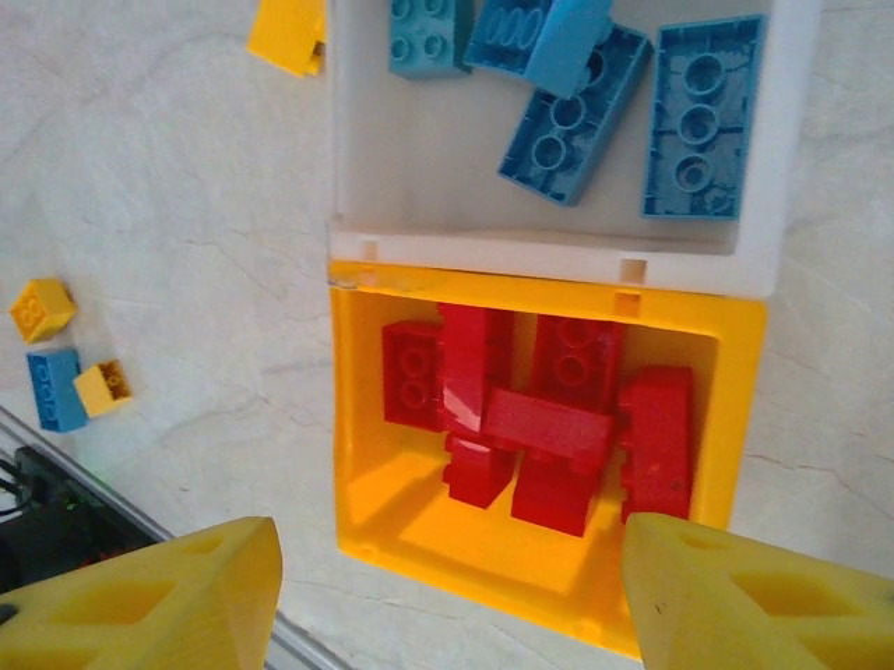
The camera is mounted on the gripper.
Question: alignment move for the white container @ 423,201?
Answer: left 1.1 cm and up 1.4 cm

Question: Is the red lego @ 411,342 leftward or rightward of the gripper?
Answer: left

Question: Going 7 cm along the direction the fingers point: short of the red lego @ 411,342 still? True or false?
Answer: true

Question: how far in front of the tool tip is the white container, along the approach
Answer: roughly 20.1 cm

